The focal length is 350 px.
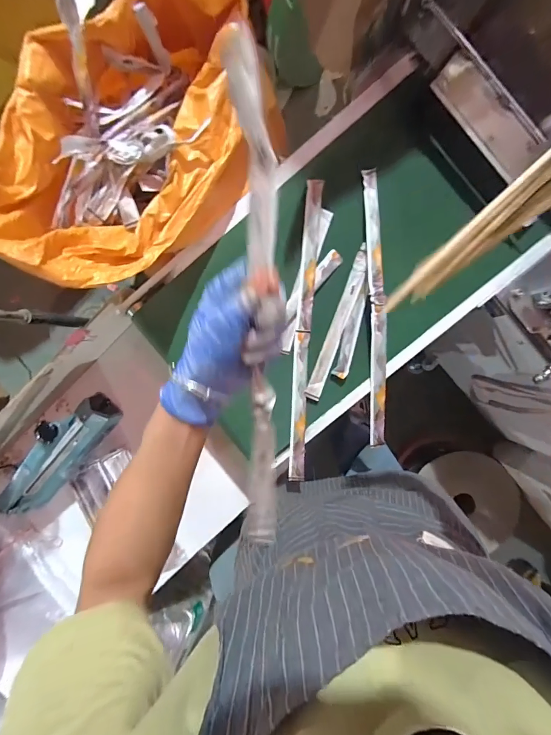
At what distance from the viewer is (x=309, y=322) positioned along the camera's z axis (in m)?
0.63

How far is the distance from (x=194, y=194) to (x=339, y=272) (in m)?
0.28

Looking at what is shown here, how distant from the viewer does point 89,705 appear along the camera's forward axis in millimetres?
184

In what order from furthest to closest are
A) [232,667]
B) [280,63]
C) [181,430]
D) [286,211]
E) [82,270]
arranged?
1. [280,63]
2. [286,211]
3. [82,270]
4. [181,430]
5. [232,667]

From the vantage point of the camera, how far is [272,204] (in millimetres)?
238

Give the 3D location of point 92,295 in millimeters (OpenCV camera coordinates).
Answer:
(-679, -267, 1291)

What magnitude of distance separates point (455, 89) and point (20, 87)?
0.67 meters

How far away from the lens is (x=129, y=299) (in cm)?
68.0

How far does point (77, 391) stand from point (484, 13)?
1.06 m

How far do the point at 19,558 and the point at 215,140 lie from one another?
3.153 ft

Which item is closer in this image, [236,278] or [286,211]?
[236,278]

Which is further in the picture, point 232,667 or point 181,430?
point 181,430

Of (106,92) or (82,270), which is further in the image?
(106,92)

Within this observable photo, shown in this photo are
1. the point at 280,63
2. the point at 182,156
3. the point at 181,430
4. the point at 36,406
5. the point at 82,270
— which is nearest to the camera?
the point at 181,430

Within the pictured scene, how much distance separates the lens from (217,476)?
0.88 m

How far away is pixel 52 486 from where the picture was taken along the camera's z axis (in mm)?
805

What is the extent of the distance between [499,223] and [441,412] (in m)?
1.07

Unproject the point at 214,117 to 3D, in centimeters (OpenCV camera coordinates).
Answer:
(-10.0, -40.9, 56.7)

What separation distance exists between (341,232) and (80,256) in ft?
1.42

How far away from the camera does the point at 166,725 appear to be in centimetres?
17.0

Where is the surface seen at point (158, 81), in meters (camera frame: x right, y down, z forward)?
(-0.199, -0.487, 0.592)

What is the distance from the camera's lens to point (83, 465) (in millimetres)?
786

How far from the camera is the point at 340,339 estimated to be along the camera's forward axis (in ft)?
2.10
